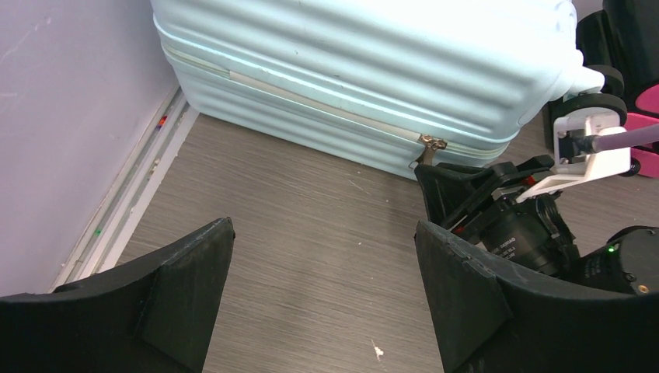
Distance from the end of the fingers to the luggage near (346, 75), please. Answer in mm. Looks like 204 mm.
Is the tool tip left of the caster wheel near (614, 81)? yes
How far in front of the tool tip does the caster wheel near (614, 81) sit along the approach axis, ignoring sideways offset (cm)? Roughly 18.3 cm ahead of the tips.
